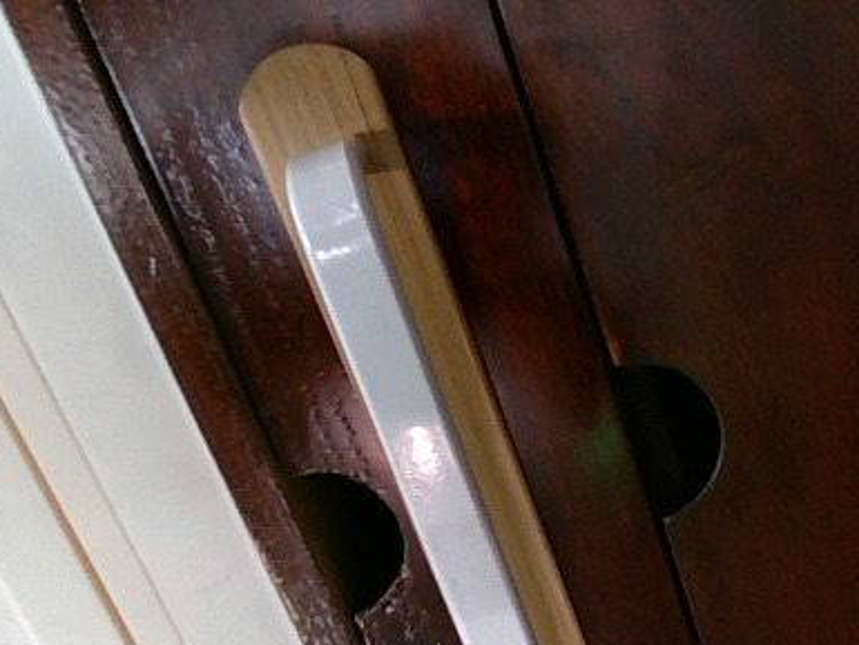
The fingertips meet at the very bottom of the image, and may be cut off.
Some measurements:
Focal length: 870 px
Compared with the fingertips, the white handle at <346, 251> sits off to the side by 2 cm left.
